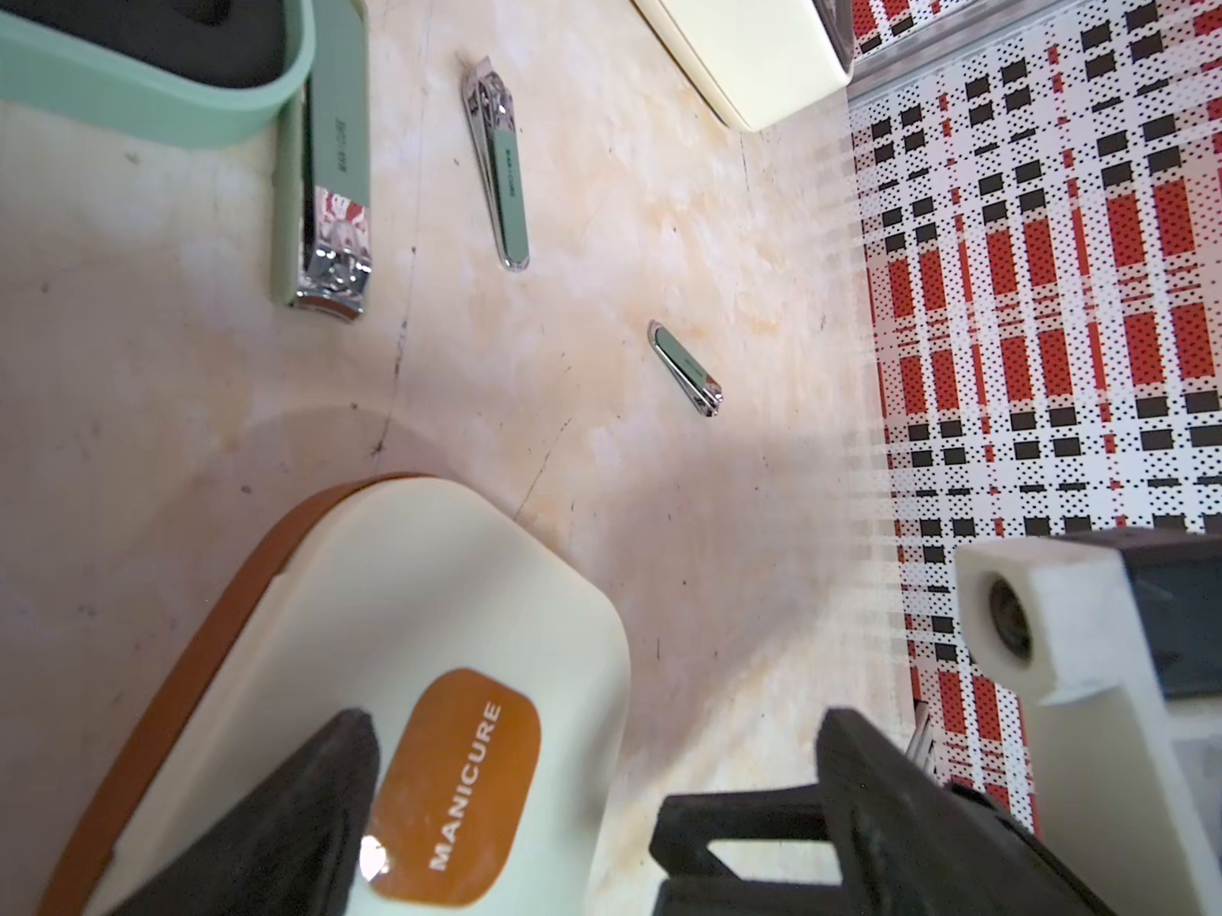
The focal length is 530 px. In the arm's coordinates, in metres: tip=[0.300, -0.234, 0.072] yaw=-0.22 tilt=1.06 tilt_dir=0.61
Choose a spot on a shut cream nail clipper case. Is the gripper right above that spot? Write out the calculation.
Shut cream nail clipper case: at (401, 665)
Going straight down, the gripper lands at: (460, 705)
Error right in the image ≈ -0.015 m
Error up in the image ≈ 0.010 m
Image right, in the arm's axes = (cos(yaw), sin(yaw)) = (cos(-0.22), sin(-0.22)) = (0.976, -0.218)
Image up, in the arm's axes = (-sin(yaw), cos(yaw)) = (0.218, 0.976)
Move = error right × image right + error up × image up = -0.015 × (0.976, -0.218) + 0.010 × (0.218, 0.976) = (-0.012, 0.013) m
Target = tip + move = (0.300, -0.234) + (-0.012, 0.013) = (0.288, -0.221) m
Length of the move = √((-0.012)² + 0.013²) = 0.018 m
Lined up (within 0.02 m)? 0.018 < 0.02, so yes
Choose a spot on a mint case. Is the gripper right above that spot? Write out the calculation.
Mint case: at (75, 51)
Going straight down, the gripper lands at: (460, 705)
Error right in the image ≈ -0.080 m
Error up in the image ≈ 0.101 m
Image right, in the arm's axes = (cos(yaw), sin(yaw)) = (cos(-0.22), sin(-0.22)) = (0.976, -0.218)
Image up, in the arm's axes = (-sin(yaw), cos(yaw)) = (0.218, 0.976)
Move = error right × image right + error up × image up = -0.080 × (0.976, -0.218) + 0.101 × (0.218, 0.976) = (-0.056, 0.116) m
Target = tip + move = (0.300, -0.234) + (-0.056, 0.116) = (0.244, -0.118) m
Length of the move = √((-0.056)² + 0.116²) = 0.129 m
Lined up (within 0.02 m)? 0.129 ≥ 0.02, so no
